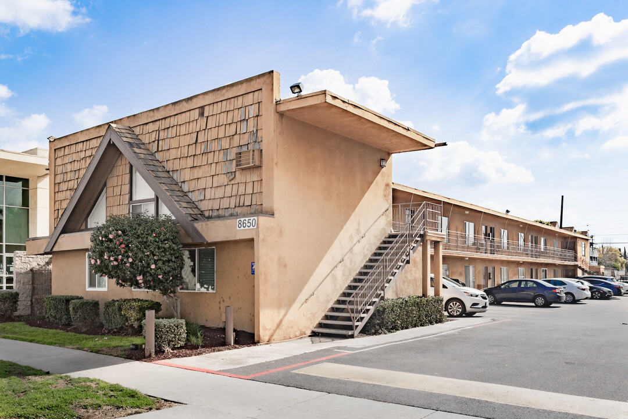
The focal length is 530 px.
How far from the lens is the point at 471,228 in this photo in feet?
115

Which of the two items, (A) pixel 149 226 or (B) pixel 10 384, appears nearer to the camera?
(B) pixel 10 384

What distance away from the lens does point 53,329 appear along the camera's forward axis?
15.8 meters

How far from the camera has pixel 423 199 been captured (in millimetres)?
28484

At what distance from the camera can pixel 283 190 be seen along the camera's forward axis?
529 inches

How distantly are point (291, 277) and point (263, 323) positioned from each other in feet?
4.90

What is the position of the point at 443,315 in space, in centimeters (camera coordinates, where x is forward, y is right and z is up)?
(1852, 458, -372)

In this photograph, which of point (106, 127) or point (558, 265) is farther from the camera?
point (558, 265)

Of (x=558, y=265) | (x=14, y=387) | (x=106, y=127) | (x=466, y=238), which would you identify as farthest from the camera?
(x=558, y=265)

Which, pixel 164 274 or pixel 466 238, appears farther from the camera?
pixel 466 238

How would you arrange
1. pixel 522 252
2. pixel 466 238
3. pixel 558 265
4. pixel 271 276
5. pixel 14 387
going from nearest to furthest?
1. pixel 14 387
2. pixel 271 276
3. pixel 466 238
4. pixel 522 252
5. pixel 558 265

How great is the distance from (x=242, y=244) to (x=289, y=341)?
2728 millimetres

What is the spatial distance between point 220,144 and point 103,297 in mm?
6919

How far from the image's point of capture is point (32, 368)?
32.8ft

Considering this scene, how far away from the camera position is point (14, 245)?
28.2m

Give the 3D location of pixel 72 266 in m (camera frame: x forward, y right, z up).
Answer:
(18.52, -8.51, -2.02)

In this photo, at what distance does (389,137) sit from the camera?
16.1m

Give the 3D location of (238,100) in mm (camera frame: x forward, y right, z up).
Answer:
(14234, -2039, 2937)

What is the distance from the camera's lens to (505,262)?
39125 millimetres

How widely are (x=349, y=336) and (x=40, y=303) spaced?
11.4 meters

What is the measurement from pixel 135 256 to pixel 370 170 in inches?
315

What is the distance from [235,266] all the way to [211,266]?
1.03 m

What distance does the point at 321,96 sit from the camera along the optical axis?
1246 centimetres
